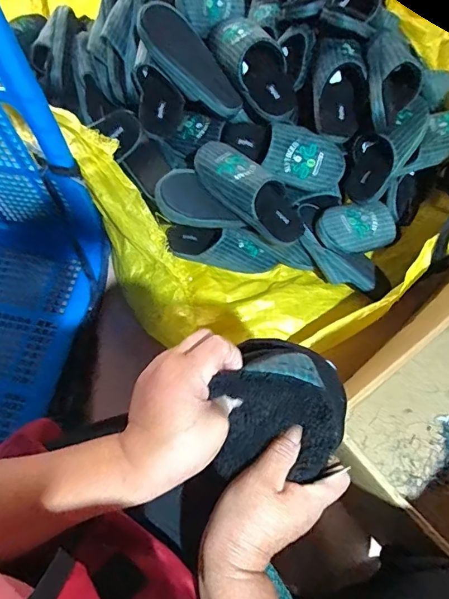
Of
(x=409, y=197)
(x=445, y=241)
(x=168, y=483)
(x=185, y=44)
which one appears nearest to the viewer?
(x=168, y=483)

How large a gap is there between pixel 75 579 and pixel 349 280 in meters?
0.755

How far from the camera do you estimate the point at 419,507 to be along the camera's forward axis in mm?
779

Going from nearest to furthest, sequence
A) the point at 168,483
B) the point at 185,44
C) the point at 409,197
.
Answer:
the point at 168,483 < the point at 185,44 < the point at 409,197

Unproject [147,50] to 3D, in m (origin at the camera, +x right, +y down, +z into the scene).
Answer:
(-0.155, -0.501, 0.866)

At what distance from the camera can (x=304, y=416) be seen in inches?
14.54

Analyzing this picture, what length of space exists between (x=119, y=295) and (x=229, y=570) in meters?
0.705

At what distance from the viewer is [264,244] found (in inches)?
36.26

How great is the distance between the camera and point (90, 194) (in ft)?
2.757

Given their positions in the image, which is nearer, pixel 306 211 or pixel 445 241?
pixel 445 241

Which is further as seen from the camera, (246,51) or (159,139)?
(159,139)

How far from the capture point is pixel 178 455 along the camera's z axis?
1.007ft

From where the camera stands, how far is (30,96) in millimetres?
654

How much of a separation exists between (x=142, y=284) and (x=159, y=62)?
0.450 m

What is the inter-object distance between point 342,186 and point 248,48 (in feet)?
1.103

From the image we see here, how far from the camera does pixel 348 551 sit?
28.11 inches

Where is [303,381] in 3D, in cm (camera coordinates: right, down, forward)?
(6.8, 7.1, 37.3)

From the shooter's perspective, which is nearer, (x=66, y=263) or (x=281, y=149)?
(x=281, y=149)

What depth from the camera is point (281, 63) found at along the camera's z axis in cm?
84.4

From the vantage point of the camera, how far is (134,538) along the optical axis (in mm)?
352

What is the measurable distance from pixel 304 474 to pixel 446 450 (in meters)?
0.593

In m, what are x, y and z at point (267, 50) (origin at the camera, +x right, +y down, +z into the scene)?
(0.082, -0.479, 0.829)

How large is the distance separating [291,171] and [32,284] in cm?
60.7
